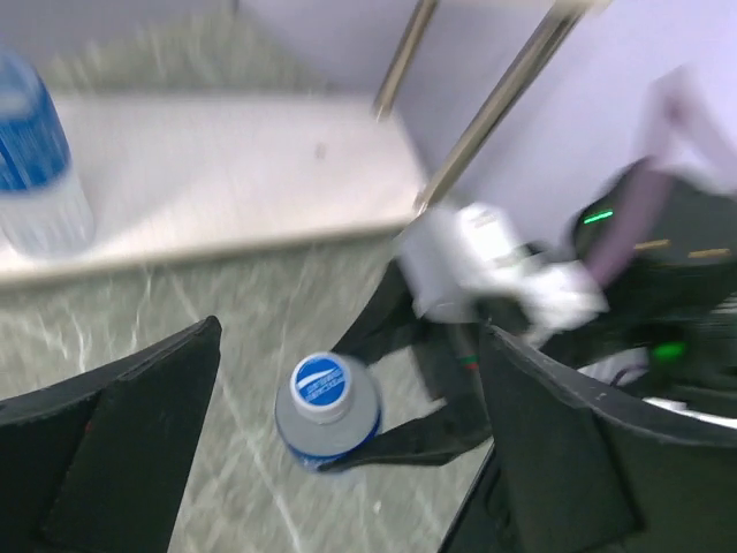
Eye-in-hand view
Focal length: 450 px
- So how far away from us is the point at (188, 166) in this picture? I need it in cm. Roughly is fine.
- 47cm
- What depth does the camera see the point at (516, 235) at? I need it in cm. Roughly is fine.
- 71cm
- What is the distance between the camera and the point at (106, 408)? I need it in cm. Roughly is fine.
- 8cm
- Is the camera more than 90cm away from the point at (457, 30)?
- No
